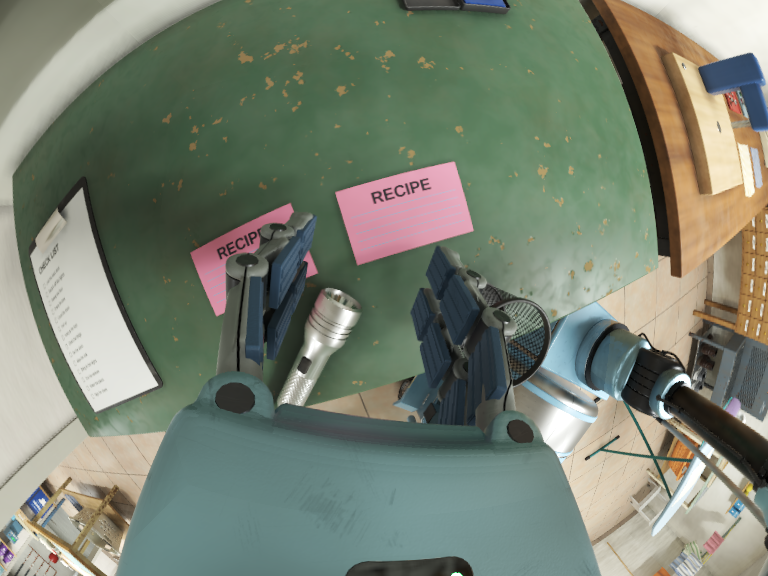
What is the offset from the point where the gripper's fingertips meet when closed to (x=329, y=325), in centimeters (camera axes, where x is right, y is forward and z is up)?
(-4.0, 10.6, -3.6)

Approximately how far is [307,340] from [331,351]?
0.025 metres

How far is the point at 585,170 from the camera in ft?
0.965

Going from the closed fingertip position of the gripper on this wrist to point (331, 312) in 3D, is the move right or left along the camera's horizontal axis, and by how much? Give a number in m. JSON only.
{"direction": "left", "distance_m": 0.037}

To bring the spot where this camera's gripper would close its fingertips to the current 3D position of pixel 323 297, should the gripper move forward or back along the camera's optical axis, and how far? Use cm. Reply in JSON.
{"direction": "forward", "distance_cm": 10.8}

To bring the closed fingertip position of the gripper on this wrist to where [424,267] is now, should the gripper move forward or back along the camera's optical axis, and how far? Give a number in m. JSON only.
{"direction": "forward", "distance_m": 0.149}

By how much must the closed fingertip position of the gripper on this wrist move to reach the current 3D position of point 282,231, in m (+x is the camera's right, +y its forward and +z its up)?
(-0.034, -0.033, 0.021)

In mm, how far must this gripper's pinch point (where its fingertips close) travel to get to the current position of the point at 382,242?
144

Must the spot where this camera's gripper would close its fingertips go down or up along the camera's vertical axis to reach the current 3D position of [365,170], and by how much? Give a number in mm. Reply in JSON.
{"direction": "up", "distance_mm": 115}

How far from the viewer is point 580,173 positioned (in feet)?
0.966

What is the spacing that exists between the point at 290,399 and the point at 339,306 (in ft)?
0.396

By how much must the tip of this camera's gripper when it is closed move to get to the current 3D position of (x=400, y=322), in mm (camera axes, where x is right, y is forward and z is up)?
(26, 158, -39)

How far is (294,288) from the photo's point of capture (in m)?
0.137

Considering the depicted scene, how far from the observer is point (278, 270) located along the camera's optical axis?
0.310 feet

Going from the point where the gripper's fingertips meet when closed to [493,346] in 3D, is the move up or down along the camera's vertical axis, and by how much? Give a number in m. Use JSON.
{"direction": "down", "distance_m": 0.021}

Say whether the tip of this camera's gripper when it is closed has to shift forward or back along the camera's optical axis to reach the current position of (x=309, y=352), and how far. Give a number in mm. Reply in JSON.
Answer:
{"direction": "forward", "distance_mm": 120}

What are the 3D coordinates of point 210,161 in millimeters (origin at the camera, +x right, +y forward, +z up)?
(-186, 252, 135)

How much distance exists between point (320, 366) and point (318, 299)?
69 millimetres

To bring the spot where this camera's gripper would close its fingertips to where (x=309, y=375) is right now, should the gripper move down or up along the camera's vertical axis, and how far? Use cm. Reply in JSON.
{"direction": "down", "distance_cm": 9.0}

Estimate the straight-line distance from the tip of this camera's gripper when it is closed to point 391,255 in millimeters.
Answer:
148
